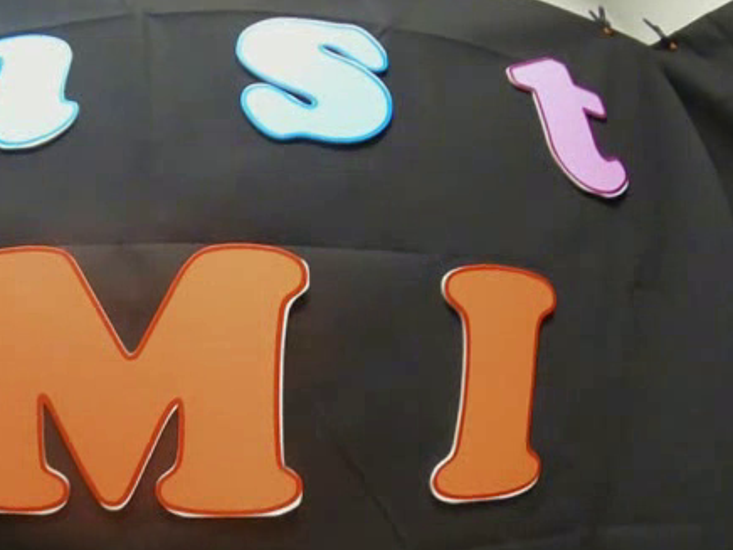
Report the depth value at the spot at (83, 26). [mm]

roughly 574 mm

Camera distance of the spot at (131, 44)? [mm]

roughly 574 mm

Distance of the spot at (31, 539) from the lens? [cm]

roughly 40.4 cm

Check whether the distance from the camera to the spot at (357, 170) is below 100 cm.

yes

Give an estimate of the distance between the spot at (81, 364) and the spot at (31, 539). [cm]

roughly 22.4 cm

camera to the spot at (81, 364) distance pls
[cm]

roughly 44.3 cm

